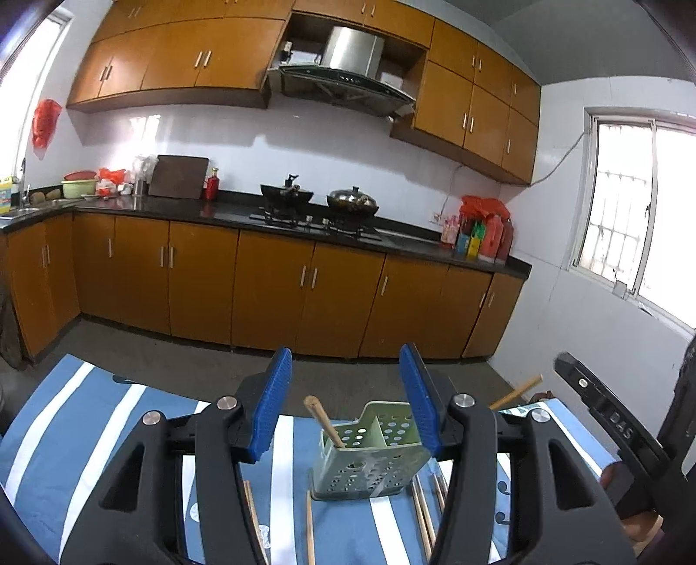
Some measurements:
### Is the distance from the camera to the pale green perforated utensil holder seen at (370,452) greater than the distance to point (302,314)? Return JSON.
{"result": false}

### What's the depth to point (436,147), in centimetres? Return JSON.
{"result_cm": 162.9}

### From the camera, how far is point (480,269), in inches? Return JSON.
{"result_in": 61.3}

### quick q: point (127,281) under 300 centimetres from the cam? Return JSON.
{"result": true}

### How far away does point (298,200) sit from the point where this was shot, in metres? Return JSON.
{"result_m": 1.388}

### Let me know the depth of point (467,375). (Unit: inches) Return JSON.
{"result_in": 66.7}

